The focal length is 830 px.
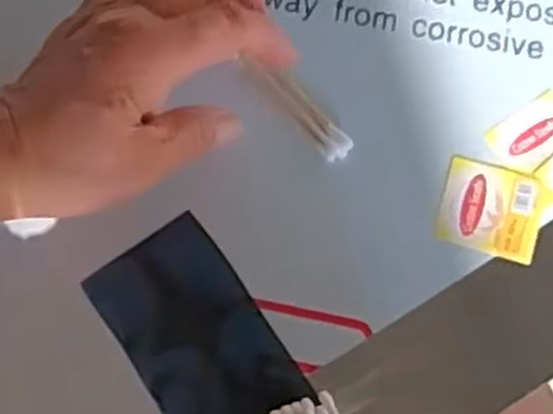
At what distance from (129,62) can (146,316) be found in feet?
0.385

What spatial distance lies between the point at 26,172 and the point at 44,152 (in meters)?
0.010

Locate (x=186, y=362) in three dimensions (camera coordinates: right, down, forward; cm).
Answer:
(-3.9, 6.8, 35.6)

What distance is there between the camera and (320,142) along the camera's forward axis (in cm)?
38.1

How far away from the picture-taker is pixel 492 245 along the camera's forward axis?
38.2cm

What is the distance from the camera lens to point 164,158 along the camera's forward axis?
12.47 inches

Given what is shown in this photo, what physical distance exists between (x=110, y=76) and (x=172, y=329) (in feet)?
0.392

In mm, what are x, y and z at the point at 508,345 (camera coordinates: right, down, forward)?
(99, 61, 371)

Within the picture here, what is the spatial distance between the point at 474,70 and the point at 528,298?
0.355ft

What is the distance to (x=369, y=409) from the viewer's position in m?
0.354

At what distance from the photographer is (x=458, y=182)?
0.390 metres

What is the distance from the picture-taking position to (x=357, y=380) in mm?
358

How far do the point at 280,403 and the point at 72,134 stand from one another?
14.4cm

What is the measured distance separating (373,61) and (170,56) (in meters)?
0.125

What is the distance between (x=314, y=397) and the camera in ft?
1.153

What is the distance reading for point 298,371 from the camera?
0.359 meters

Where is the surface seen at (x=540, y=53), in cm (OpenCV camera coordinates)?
(12.0, -7.0, 41.1)

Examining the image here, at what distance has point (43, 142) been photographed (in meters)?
0.294
